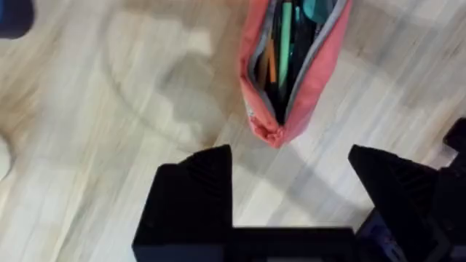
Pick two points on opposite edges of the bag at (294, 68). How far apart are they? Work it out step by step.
Physical size ≈ 10.0 cm
Opposite edges: (239, 56), (329, 77)
Size in pixels = √((329 - 239)² + (77 - 56)²) = 92 px
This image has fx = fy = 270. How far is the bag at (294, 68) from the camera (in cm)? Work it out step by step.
Distance = focal length × physical size / size in pixels = 270 × 10.0 / 92 = 29.3 cm
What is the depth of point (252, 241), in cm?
10.7
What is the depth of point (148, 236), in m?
0.12
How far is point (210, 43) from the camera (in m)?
0.34
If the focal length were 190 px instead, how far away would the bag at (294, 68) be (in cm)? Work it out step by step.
Distance = focal length × physical size / size in pixels = 190 × 10.0 / 92 = 20.7 cm
